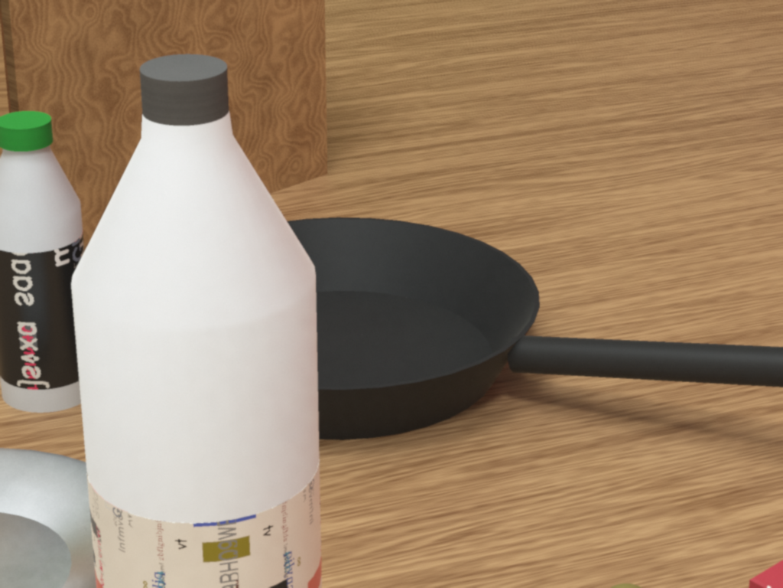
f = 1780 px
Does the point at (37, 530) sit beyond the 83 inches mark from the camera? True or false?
false
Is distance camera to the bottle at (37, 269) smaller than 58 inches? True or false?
true
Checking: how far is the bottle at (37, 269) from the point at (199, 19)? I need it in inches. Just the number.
12.1
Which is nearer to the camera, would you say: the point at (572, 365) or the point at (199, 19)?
point at (572, 365)
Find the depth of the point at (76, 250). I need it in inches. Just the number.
39.7
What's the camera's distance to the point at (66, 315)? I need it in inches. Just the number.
39.9
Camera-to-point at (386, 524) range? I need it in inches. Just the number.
36.4
